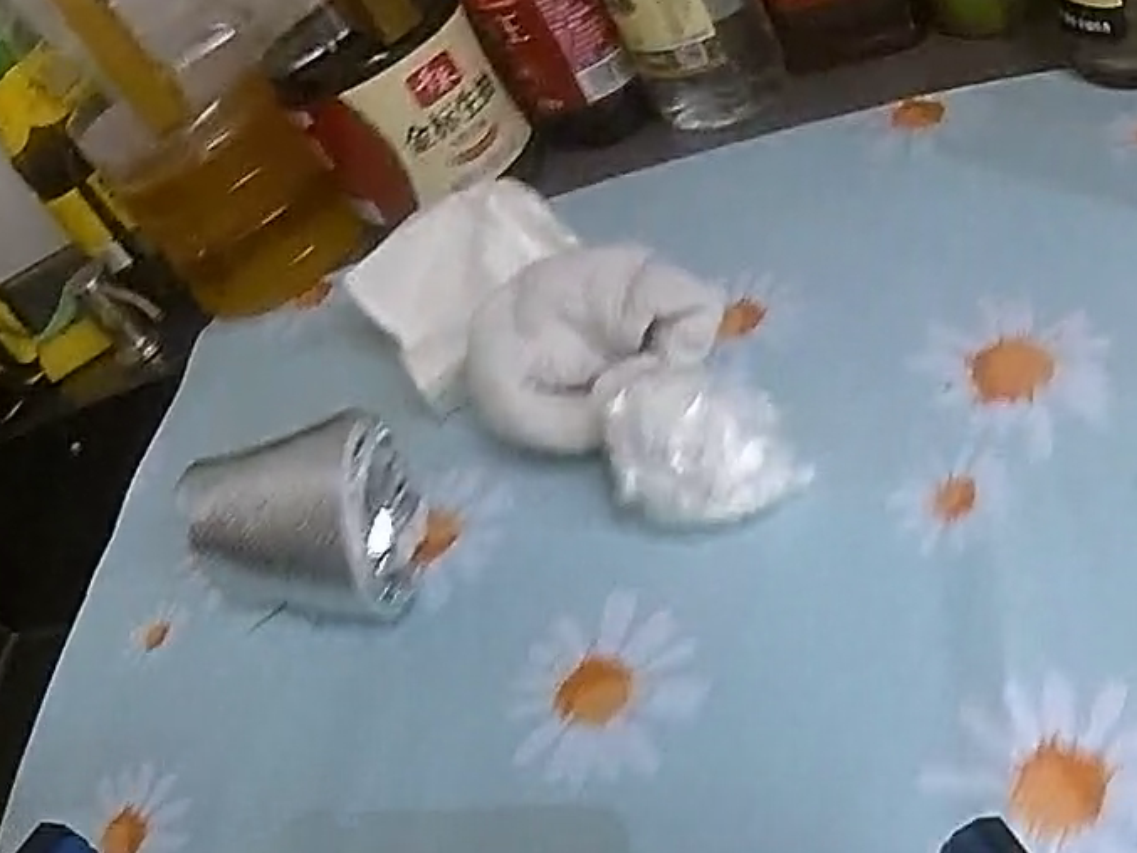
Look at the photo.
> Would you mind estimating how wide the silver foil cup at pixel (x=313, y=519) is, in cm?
The silver foil cup at pixel (x=313, y=519): about 8.0 centimetres.
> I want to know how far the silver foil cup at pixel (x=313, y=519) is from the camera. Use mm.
It's about 325 millimetres away.
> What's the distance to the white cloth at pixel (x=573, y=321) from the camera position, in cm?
It's 32.8 centimetres away.
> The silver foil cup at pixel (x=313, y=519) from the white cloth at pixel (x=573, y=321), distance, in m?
I get 0.105 metres.
